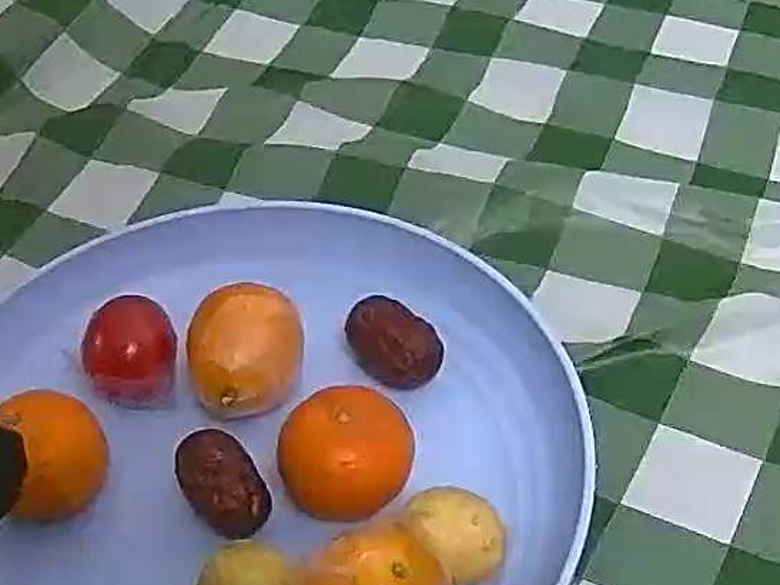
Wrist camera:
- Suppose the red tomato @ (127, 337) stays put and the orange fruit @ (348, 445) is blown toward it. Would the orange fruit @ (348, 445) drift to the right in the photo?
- No
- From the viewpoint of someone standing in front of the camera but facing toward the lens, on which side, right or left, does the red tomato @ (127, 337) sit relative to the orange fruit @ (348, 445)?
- Right
